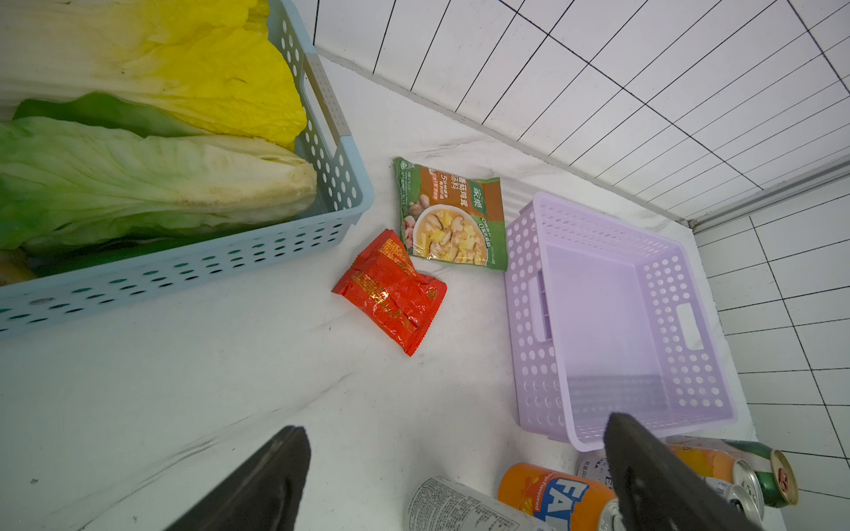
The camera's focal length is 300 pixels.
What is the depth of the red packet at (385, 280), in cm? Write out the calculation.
Actual span ≈ 9.7 cm
Opposite edges: (357, 257), (432, 319)
Apparent span = sqrt((432 - 357)^2 + (319 - 257)^2) = 97 px
Distance from the camera = focal length * actual span / apparent span = 300 * 9.7 / 97 = 30.0 cm
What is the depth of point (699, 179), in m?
0.616
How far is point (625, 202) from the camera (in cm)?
62.5
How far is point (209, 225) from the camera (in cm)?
20.9
